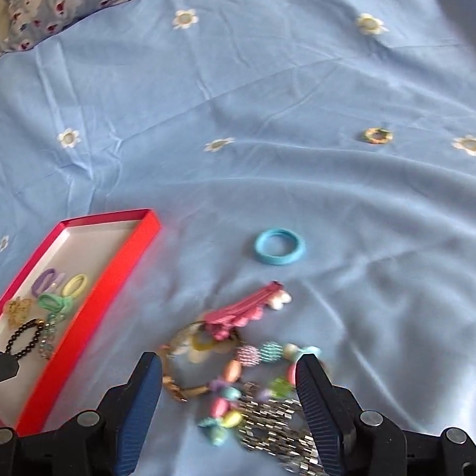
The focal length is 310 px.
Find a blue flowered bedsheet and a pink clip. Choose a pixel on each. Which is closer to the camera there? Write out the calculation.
Blue flowered bedsheet: pixel (454, 285), depth ~ 15.4 cm
Pink clip: pixel (237, 314), depth ~ 20.7 cm
Compare the depths: 15.4 < 20.7
Answer: blue flowered bedsheet
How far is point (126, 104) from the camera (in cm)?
49.2
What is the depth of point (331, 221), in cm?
23.3
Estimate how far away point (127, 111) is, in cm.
49.5
